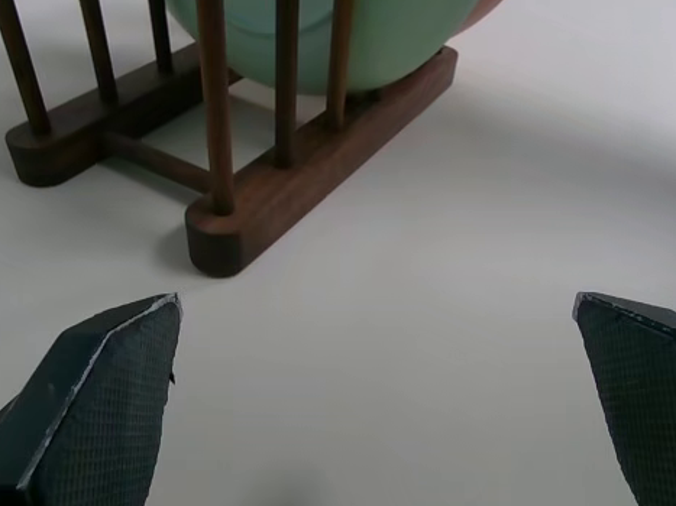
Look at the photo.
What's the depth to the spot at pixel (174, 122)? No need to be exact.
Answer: 12 inches
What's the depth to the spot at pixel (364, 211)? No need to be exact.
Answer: 10 inches
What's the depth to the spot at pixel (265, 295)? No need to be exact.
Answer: 8 inches
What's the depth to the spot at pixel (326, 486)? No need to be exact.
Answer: 6 inches
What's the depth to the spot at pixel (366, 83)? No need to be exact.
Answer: 10 inches
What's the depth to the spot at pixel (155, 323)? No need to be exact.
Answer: 4 inches
